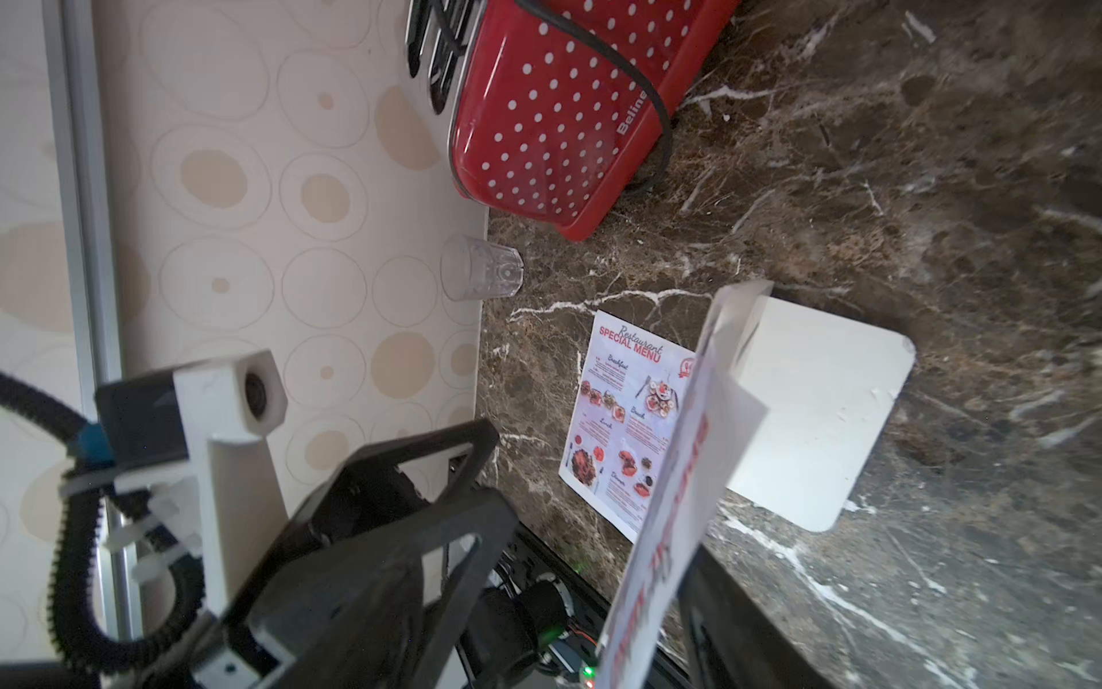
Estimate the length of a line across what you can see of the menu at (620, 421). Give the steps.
Actual size ≈ 20.7 cm
Edge pixels: (595, 508), (647, 331)
Apparent size = sqrt((647 - 595)^2 + (508 - 331)^2) = 184 px
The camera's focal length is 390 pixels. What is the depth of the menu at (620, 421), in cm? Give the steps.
Depth = focal length * actual size / apparent size = 390 * 20.7 / 184 = 43.9 cm
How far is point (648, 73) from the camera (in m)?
0.32
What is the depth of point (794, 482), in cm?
28.9
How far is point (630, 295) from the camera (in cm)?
40.8
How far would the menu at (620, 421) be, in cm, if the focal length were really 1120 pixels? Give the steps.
Depth = focal length * actual size / apparent size = 1120 * 20.7 / 184 = 126.0 cm
